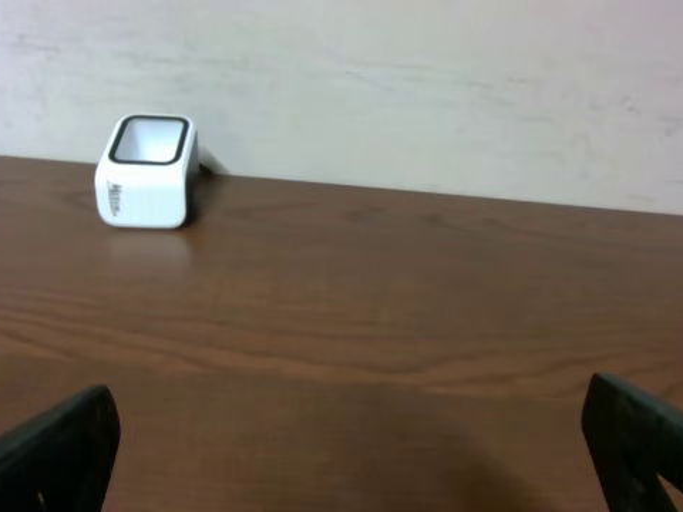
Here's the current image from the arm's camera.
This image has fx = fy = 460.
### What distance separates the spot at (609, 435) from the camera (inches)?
~3.3 in

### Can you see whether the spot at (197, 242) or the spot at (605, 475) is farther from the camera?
The spot at (197, 242)

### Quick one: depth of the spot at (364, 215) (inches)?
~21.2 in

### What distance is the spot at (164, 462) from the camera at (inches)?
~10.2 in

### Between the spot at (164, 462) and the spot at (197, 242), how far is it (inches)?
~9.8 in

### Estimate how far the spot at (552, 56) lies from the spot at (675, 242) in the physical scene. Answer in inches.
~10.2 in

